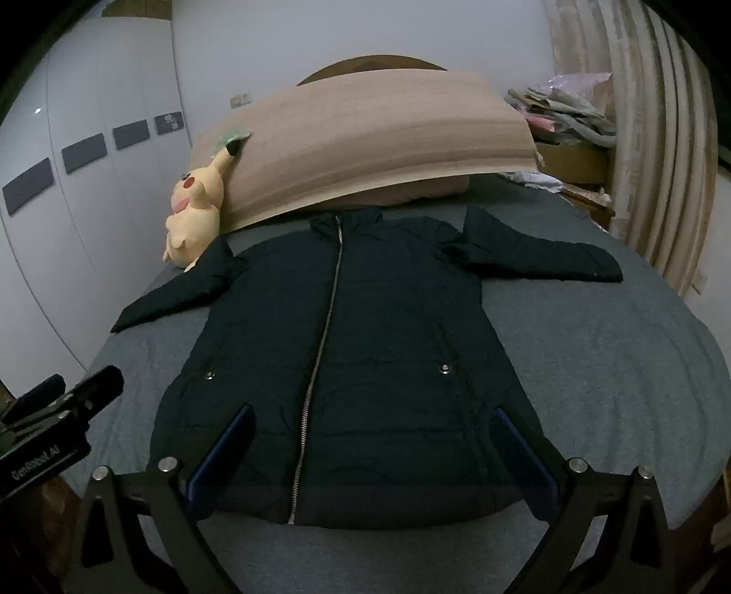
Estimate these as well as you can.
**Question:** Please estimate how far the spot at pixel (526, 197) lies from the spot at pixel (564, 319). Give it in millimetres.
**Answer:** Approx. 659 mm

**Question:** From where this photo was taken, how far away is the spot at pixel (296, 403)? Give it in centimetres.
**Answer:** Approx. 29.3 cm

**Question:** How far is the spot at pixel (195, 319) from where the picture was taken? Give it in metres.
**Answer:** Approx. 0.464 m

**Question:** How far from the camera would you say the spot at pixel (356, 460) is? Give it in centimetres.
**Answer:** Approx. 23.6 cm

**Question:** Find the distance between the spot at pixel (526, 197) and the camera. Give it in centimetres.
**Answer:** Approx. 79.6 cm

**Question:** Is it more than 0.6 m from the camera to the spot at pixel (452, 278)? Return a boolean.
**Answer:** False

